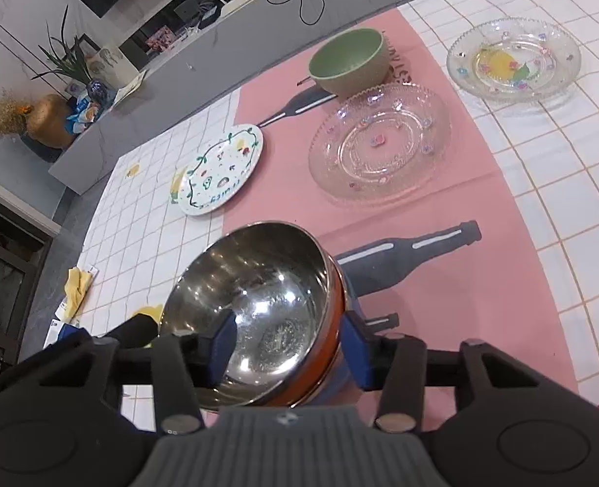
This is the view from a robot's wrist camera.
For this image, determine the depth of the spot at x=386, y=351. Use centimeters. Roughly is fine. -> 10 centimeters.
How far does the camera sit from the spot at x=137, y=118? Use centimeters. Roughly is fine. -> 167 centimeters.
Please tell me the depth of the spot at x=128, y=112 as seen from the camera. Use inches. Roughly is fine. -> 65 inches.
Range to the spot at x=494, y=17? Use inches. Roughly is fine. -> 13 inches.
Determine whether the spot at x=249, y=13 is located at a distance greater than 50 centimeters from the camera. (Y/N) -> Y.
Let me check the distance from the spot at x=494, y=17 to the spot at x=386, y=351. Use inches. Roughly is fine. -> 17 inches.
